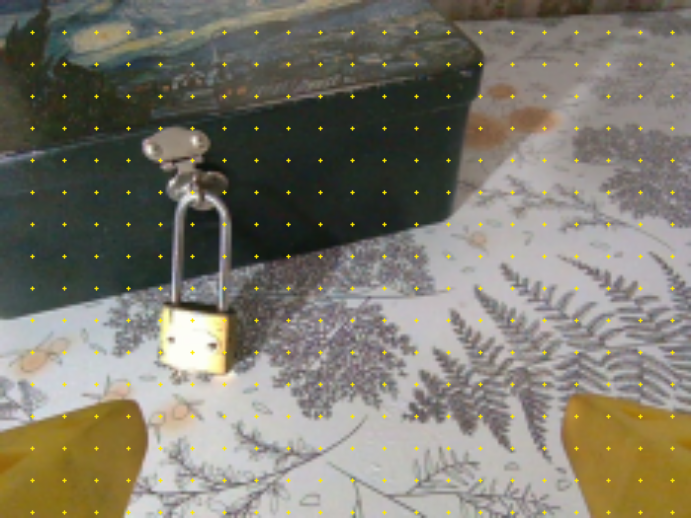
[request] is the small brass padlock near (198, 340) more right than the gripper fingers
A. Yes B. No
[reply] B
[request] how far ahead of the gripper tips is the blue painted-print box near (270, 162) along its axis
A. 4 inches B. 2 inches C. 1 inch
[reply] A
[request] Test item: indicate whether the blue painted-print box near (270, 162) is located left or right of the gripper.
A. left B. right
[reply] A
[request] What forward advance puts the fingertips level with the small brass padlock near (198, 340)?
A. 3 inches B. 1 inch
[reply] A
